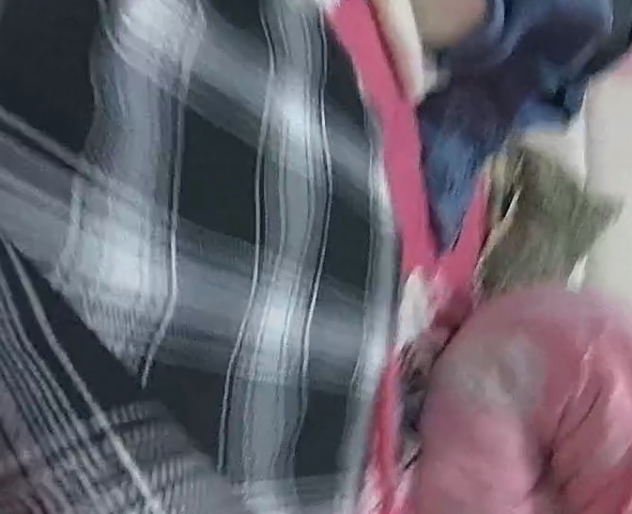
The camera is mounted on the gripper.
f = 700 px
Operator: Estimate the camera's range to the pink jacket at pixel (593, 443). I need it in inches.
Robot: 22.4in.
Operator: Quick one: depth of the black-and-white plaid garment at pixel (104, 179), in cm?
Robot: 11.8cm.
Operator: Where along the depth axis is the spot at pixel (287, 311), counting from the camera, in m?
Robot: 0.180m.
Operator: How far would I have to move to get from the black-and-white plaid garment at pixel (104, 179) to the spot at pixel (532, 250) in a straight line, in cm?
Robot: 122.0cm.
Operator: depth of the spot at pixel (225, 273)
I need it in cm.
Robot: 15.5cm.
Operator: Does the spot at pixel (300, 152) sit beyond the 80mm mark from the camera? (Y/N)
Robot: Y.
